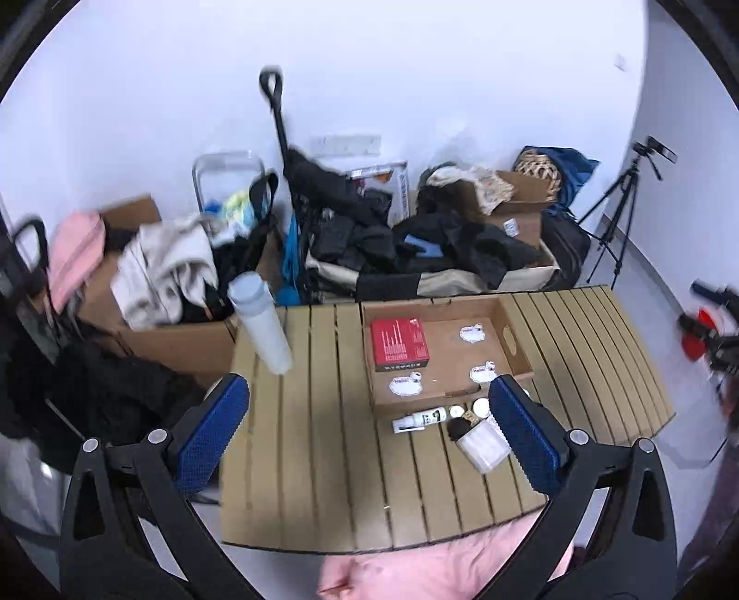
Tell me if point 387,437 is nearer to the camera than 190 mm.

No

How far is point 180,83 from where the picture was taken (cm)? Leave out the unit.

61.3

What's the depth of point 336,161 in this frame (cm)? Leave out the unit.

94.6

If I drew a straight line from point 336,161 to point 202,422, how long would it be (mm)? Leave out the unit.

1017

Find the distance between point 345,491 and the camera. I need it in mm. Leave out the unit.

384

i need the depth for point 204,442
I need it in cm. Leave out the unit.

6.9

